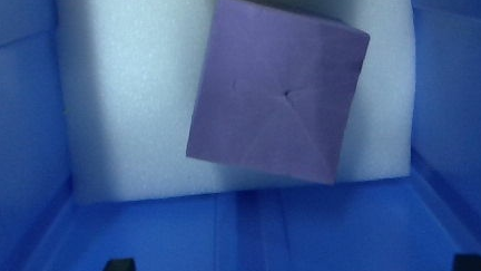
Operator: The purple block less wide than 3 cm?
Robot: No.
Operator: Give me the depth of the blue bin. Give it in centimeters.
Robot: 21.0 cm.
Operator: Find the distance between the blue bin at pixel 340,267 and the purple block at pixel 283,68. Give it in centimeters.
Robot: 8.6 cm.
